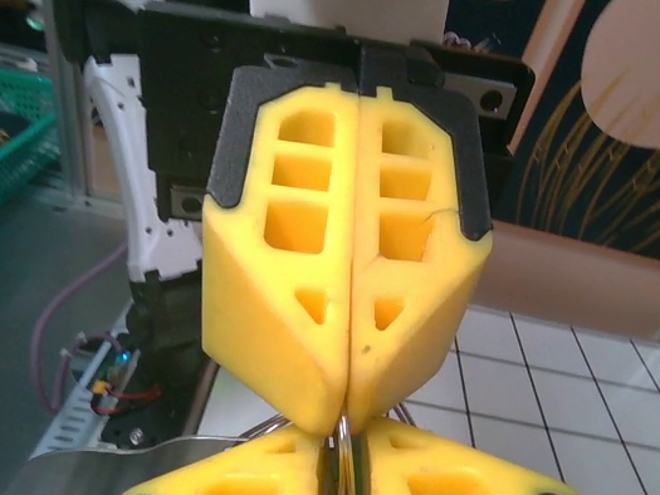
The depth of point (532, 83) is 5 inches.
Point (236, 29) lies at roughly 5 inches from the camera.
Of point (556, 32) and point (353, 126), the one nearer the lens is point (353, 126).
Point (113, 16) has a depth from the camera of 16 inches.
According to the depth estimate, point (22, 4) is 45 inches from the camera.
